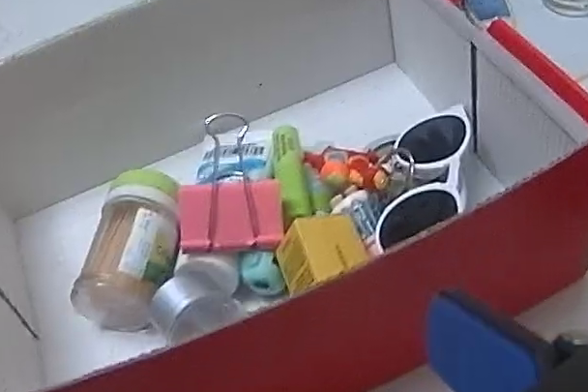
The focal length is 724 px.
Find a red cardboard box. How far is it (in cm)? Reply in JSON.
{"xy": [310, 366], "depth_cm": 28.1}
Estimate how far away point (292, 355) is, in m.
0.27
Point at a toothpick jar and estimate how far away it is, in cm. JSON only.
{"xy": [127, 260], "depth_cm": 36.2}
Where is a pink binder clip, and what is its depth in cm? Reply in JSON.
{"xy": [229, 216], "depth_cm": 35.7}
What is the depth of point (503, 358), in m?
0.10
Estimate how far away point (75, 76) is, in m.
0.42
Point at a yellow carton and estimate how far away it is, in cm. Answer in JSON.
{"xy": [324, 252], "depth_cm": 32.5}
